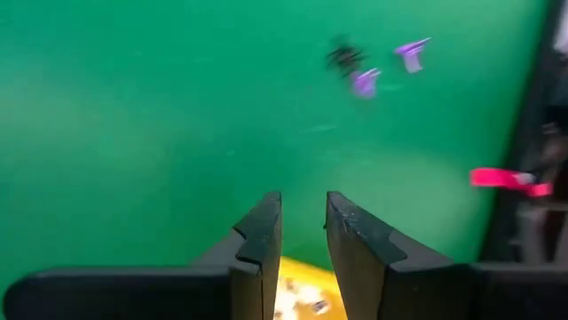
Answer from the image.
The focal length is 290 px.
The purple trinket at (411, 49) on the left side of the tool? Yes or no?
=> no
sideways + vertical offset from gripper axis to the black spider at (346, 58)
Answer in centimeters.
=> right: 3.8 centimeters, up: 5.0 centimeters
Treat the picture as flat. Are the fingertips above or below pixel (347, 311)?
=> above
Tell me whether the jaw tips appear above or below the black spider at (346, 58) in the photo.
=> below
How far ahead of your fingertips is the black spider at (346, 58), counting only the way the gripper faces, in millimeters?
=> 140 millimeters
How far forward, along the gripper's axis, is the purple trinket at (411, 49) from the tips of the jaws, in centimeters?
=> 14.9 centimeters
